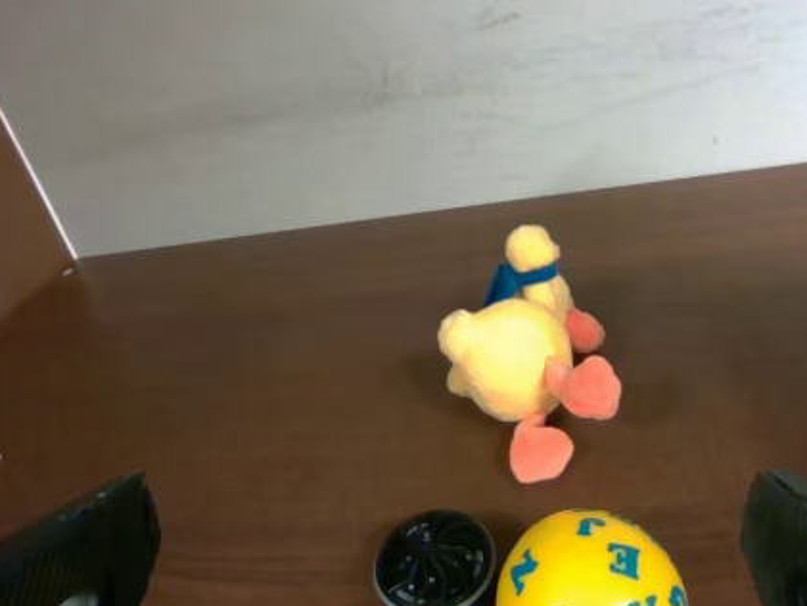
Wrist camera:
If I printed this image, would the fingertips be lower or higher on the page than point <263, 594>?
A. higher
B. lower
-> A
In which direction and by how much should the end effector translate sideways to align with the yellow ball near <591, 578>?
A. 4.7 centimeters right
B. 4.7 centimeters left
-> A
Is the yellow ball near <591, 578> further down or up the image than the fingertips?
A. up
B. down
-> B
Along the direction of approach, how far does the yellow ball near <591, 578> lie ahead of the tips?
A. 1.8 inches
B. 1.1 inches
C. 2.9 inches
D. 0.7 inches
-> C
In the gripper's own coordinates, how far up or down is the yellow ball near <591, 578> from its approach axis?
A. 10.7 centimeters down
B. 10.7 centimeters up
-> A
